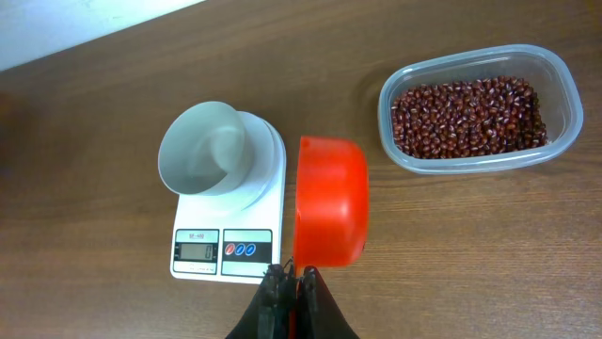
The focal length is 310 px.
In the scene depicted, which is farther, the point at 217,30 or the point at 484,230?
the point at 217,30

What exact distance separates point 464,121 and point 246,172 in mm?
243

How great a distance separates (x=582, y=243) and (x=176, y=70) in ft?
2.01

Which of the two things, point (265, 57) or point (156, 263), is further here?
point (265, 57)

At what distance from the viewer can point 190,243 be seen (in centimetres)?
39.6

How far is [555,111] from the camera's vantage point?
27.0 cm

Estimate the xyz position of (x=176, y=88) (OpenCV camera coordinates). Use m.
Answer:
(-0.217, -0.142, 0.540)

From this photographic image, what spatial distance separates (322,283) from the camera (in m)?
0.08

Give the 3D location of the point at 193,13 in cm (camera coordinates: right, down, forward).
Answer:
(-20.8, -30.6, 59.9)

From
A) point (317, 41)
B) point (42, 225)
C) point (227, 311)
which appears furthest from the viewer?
point (42, 225)

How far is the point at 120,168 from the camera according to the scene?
519 millimetres

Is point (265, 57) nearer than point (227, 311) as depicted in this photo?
No

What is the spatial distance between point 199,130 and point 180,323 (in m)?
0.25

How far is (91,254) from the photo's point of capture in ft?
1.55

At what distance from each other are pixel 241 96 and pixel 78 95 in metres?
0.41

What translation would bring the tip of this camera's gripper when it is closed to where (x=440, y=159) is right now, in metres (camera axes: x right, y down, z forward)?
(0.127, -0.043, 0.177)

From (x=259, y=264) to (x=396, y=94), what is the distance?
0.24 m

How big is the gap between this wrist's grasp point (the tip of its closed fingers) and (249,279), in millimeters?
285

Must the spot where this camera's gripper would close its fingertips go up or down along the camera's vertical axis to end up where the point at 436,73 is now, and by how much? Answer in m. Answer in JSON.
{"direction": "up", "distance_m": 0.133}

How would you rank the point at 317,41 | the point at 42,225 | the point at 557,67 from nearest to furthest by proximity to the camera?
the point at 557,67 → the point at 317,41 → the point at 42,225

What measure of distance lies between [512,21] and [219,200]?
1.391 ft

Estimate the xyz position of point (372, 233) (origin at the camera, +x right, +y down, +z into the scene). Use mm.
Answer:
(83, 72, 343)

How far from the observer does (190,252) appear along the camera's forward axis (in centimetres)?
39.3

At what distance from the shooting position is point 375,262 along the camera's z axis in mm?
331

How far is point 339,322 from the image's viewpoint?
0.203 ft

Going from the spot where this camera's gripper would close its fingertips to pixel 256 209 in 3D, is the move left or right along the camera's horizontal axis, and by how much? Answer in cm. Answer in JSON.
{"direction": "left", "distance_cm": 5.1}

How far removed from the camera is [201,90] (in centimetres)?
51.6
